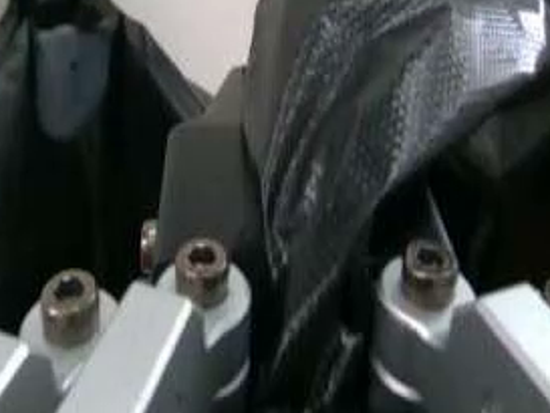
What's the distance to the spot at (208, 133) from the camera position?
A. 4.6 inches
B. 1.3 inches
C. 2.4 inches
A
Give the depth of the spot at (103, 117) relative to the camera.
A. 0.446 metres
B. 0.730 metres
A
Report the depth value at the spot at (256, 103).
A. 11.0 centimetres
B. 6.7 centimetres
A
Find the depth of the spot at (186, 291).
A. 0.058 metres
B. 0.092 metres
B
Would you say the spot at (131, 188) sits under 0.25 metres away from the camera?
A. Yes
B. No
B
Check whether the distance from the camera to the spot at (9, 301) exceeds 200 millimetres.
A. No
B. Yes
B
